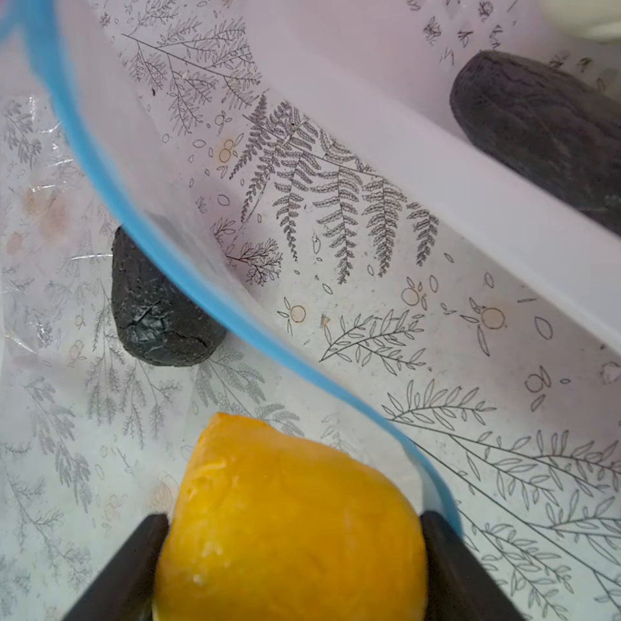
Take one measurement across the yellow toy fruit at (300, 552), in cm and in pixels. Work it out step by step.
Real size ≈ 4.7 cm
Edge pixels: (161, 552), (424, 552)
Size in pixels = 424 - 161 = 263 px
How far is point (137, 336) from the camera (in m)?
0.208
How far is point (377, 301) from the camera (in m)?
0.199
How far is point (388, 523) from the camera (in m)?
0.078
